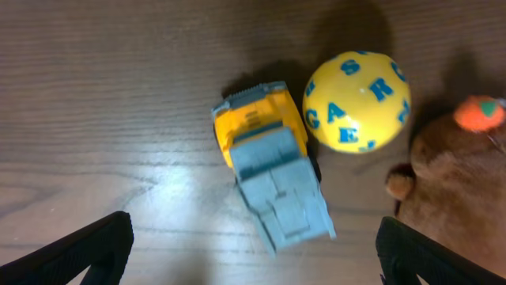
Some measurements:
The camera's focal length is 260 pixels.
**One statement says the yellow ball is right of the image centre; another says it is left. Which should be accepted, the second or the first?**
The first

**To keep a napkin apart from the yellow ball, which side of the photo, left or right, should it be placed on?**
Left

